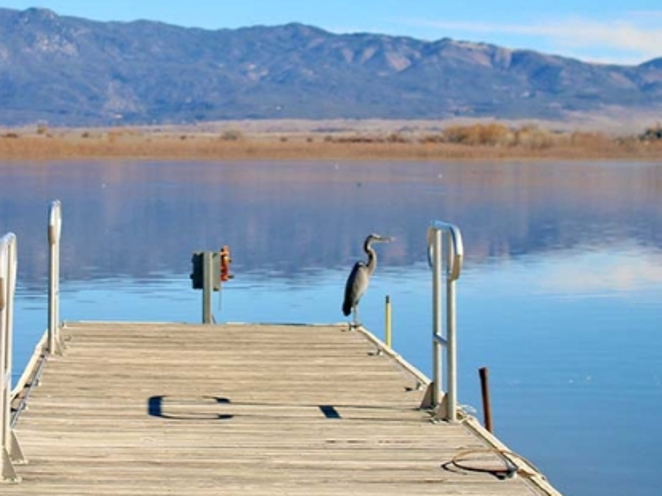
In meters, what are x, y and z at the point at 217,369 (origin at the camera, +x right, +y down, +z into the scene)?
(-0.98, 1.05, 13.16)

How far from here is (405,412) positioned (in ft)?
36.8

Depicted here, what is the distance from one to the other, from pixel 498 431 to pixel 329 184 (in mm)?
42126

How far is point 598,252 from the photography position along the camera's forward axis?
3104 cm

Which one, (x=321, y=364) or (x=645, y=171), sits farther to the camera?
(x=645, y=171)

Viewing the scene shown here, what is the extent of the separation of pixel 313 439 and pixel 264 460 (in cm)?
77

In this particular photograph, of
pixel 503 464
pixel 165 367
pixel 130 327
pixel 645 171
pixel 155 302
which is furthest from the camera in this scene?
pixel 645 171

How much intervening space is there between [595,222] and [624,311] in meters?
16.9

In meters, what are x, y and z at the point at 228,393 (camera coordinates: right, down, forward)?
(-0.80, 1.13, 11.92)

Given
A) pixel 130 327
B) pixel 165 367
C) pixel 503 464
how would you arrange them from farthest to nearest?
pixel 130 327, pixel 165 367, pixel 503 464

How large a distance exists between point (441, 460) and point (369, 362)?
14.1 feet

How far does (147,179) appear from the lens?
58.5 m

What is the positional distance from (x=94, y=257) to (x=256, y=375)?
1558 cm

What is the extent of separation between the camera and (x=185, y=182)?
5664 centimetres

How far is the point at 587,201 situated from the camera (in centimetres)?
4749

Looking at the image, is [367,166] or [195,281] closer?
[195,281]

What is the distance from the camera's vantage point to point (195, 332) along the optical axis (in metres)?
15.5

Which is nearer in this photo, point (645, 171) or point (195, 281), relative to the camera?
point (195, 281)

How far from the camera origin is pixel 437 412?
10982 mm

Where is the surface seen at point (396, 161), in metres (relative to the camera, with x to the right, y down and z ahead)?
(3.40, -4.50, 79.55)

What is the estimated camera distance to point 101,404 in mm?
11164

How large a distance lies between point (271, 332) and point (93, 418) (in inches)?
209

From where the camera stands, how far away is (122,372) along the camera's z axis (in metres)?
12.8
